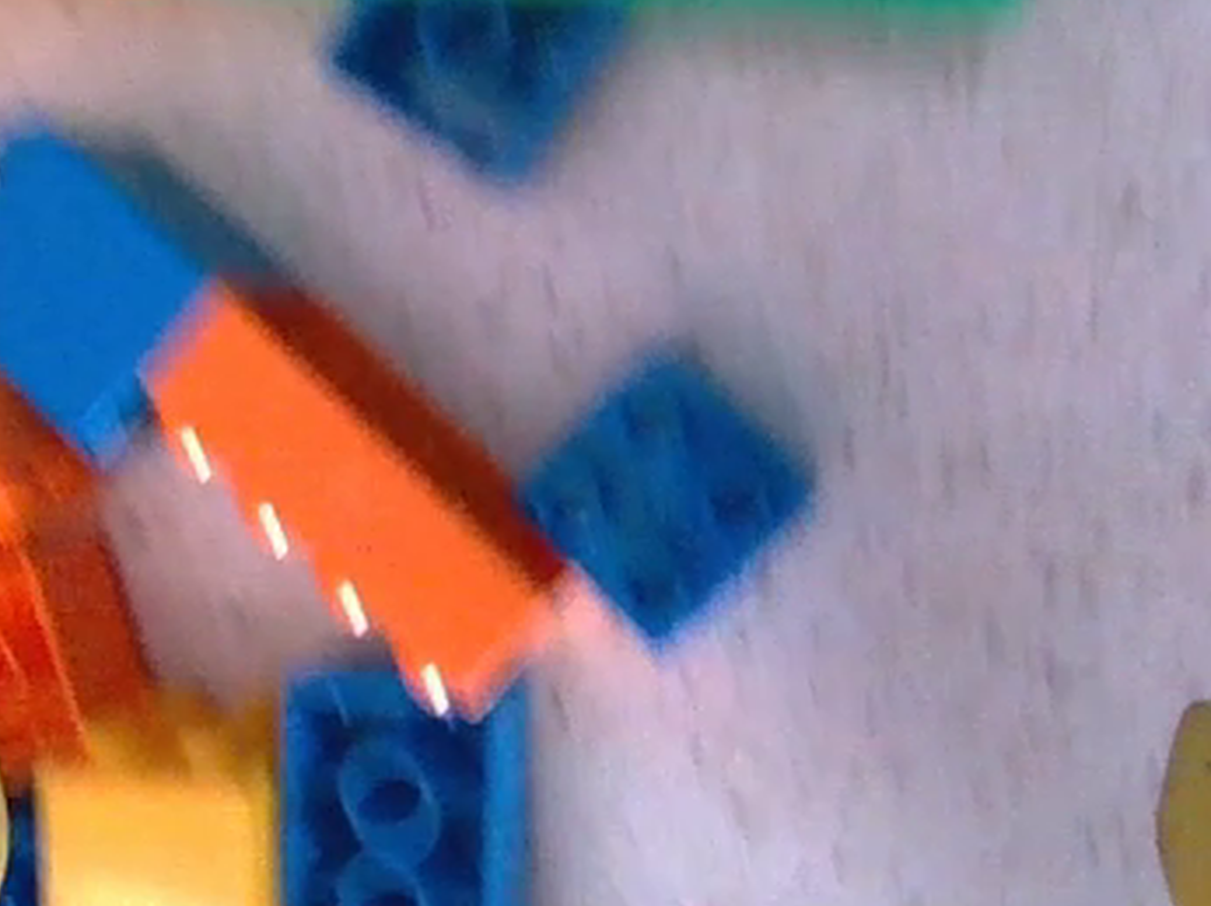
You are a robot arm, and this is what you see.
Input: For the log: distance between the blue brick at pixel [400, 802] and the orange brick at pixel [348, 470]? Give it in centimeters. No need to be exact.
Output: 5
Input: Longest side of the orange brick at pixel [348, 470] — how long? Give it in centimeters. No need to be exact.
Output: 6
